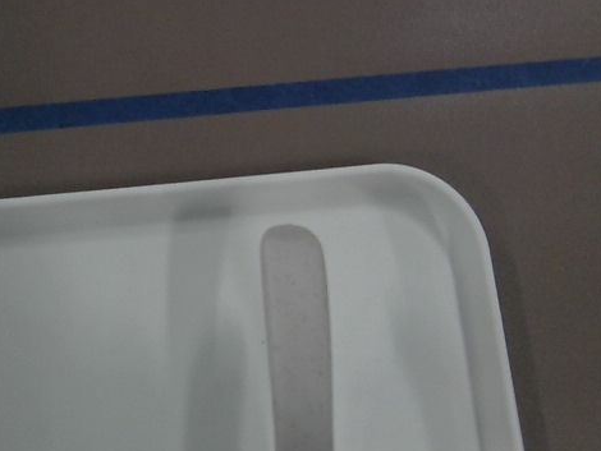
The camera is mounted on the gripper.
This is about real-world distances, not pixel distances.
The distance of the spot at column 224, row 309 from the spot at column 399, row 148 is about eighty-seven millimetres.
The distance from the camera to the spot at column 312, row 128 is two hundred twenty-one millimetres.
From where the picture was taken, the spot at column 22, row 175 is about two hundred nine millimetres away.
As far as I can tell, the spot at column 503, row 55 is two hundred thirty-three millimetres from the camera.
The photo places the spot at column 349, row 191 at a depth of two hundred ten millimetres.
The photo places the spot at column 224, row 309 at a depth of two hundred four millimetres.
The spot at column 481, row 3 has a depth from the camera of two hundred thirty-seven millimetres.
